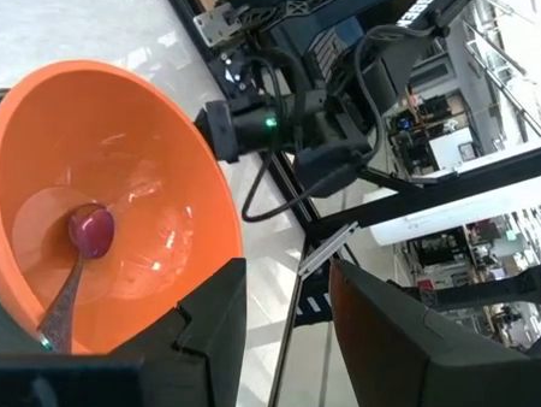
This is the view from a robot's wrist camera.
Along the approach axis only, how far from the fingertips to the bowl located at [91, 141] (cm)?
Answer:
20.0 cm
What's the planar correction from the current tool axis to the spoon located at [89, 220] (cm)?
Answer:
left: 13.8 cm, then down: 5.6 cm
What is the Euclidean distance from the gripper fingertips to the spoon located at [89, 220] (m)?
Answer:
0.235 m
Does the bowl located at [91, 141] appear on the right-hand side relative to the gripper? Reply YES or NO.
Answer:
NO
